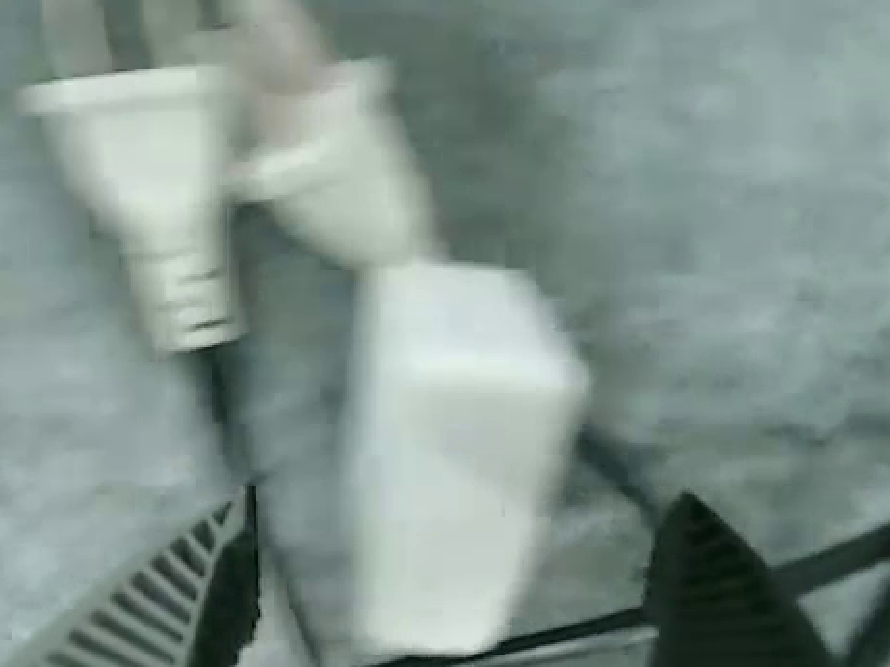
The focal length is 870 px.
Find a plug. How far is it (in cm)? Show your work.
Position in the image: (139, 135)
Endpoints: (57, 152), (228, 143)
Size in the image = sqrt((228 - 57)**2 + (152 - 143)**2) = 171 px
Actual size ~ 2.4 cm
Depth = focal length * actual size / size in the image = 870 * 2.4 / 171 = 12.2 cm
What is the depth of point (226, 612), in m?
0.105
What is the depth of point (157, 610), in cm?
9.7
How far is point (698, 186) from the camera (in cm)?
12.6
